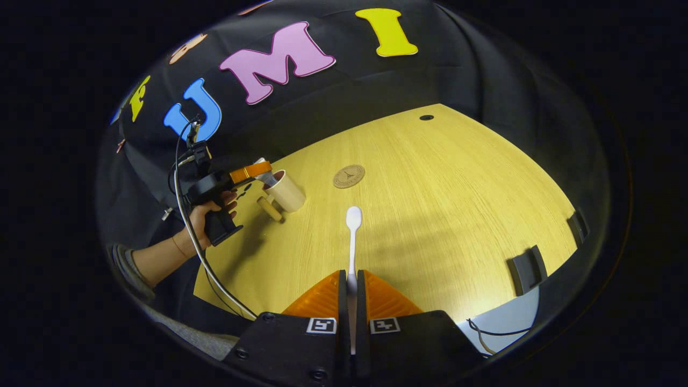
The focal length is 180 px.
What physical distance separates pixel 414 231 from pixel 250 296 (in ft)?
1.261

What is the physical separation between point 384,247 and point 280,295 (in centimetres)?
22.8

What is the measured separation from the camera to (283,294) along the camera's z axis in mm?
271

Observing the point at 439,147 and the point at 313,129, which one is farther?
the point at 313,129

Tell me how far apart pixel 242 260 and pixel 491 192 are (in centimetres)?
61.3

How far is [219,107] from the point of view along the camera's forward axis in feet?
1.475

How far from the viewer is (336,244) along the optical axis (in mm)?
311

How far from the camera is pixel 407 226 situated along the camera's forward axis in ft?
0.892

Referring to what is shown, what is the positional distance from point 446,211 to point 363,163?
27.6 cm

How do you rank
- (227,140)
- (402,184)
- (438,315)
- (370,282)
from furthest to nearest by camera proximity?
(227,140) > (402,184) > (370,282) > (438,315)

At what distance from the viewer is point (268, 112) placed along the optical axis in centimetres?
53.9

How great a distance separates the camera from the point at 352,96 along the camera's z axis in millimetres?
535

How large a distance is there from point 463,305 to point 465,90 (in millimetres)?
832

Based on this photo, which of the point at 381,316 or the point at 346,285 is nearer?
the point at 381,316

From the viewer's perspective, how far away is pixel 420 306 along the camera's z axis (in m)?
0.170

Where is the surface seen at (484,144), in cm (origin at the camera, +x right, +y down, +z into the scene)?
(34.1, -14.9, 30.2)

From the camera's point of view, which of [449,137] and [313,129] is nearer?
[449,137]

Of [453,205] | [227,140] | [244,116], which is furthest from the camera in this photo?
[227,140]

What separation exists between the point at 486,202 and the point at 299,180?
0.519 m

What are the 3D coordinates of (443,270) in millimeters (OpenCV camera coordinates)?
(137, 113, 192)

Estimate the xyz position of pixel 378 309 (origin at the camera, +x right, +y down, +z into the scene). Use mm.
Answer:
(19, 72, 78)

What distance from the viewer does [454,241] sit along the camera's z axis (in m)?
0.213

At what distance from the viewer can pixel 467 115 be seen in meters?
0.563
